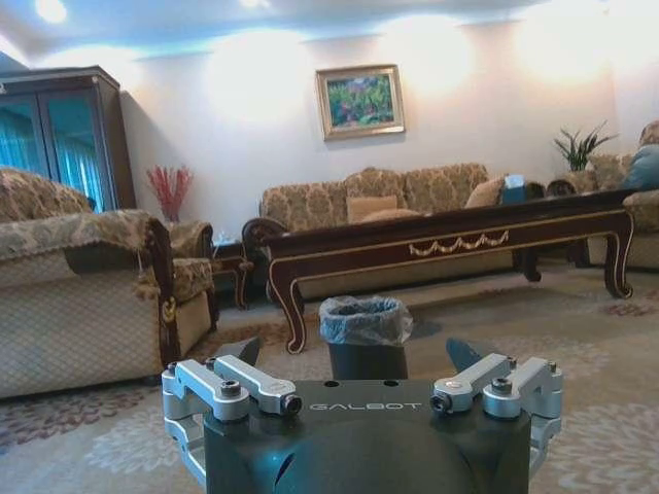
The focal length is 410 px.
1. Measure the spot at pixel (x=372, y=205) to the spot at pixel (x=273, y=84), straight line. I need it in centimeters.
150.1
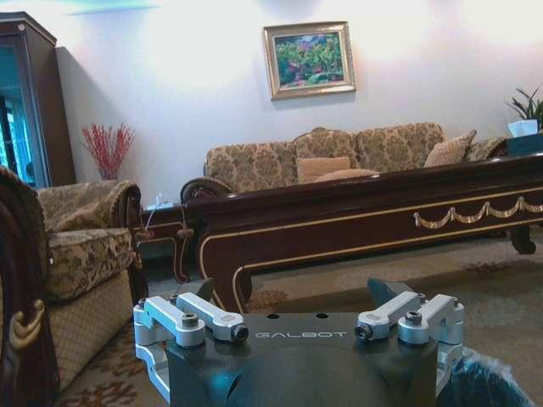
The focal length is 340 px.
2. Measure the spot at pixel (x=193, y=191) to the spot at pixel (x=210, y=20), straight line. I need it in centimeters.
181.9
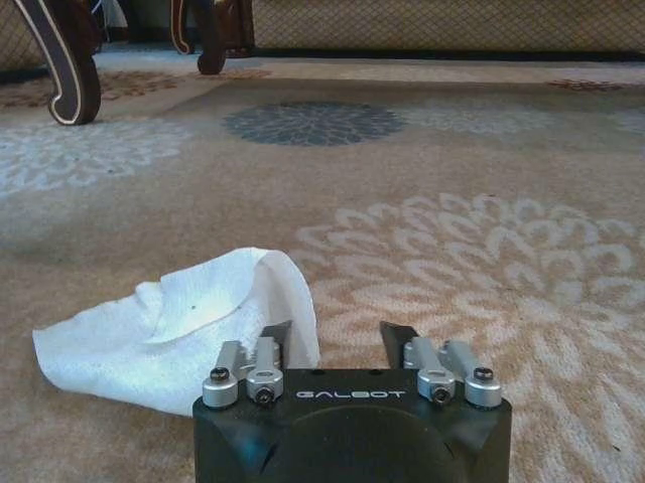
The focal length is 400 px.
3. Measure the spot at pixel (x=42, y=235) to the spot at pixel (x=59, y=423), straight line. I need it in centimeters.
25.9
